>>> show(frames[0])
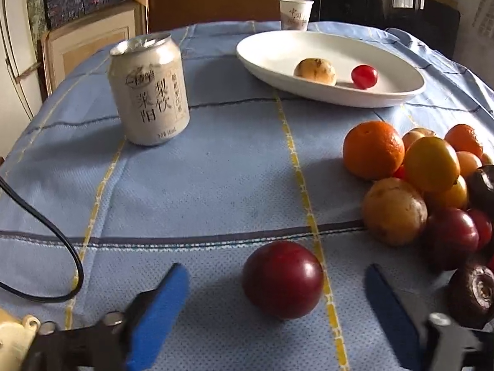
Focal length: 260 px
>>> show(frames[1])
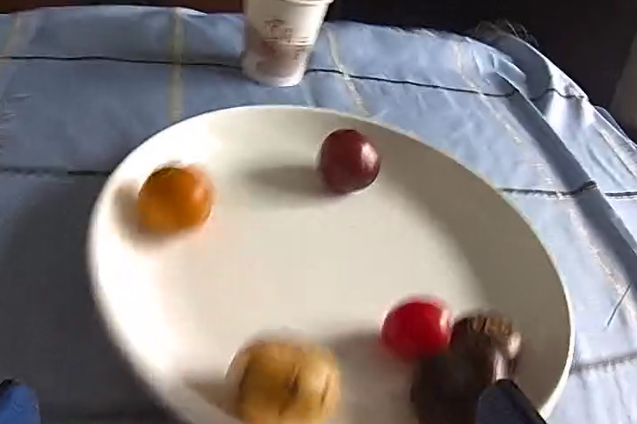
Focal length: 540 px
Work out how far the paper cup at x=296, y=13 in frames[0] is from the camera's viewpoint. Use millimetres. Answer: 421 mm
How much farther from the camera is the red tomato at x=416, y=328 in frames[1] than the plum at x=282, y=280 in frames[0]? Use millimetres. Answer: 134 mm
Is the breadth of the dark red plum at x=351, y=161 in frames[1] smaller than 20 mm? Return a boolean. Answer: False
